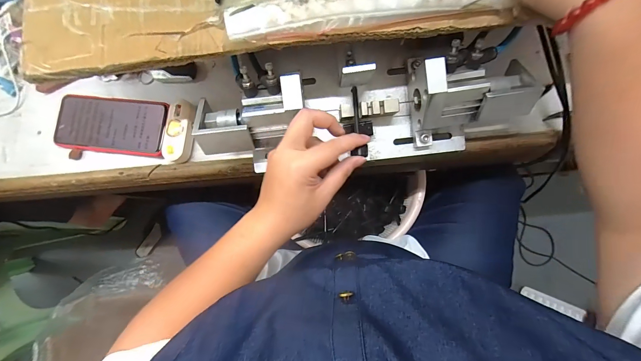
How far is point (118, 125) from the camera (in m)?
0.389
